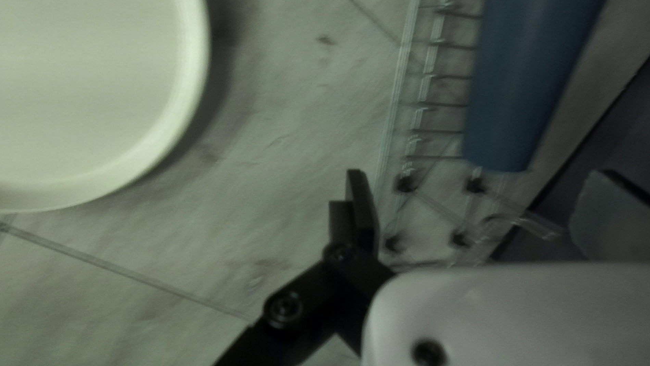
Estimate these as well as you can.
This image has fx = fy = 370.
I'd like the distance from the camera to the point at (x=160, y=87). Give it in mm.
285 millimetres

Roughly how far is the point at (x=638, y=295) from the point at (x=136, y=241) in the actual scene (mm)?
342 millimetres

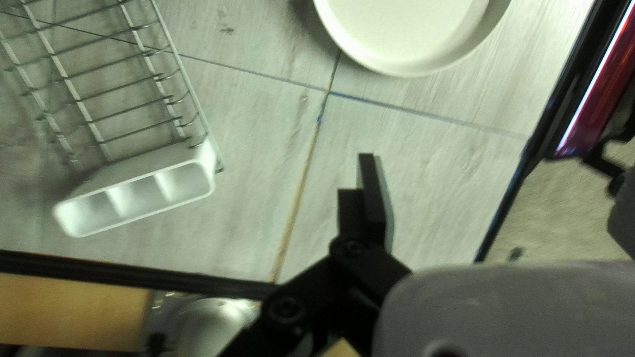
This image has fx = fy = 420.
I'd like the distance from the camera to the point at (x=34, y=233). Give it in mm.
539 millimetres

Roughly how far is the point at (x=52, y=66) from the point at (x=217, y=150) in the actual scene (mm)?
197 millimetres

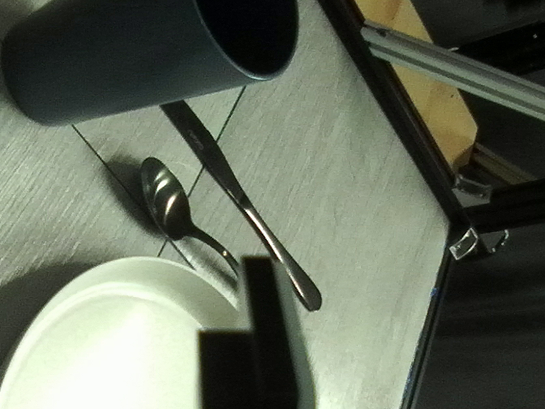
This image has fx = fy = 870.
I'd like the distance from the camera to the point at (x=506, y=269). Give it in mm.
1737 millimetres

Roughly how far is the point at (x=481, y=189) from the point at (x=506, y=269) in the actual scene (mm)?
839 millimetres

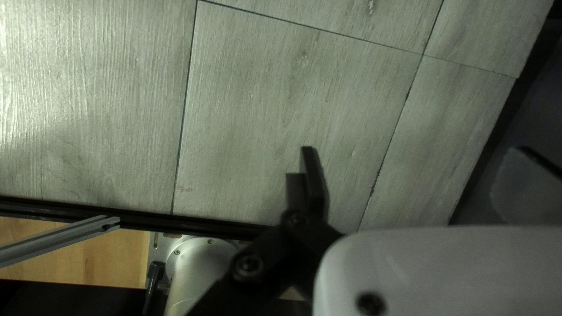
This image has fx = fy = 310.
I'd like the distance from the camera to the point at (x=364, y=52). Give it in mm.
423 millimetres

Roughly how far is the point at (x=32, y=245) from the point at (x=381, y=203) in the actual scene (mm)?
489 millimetres

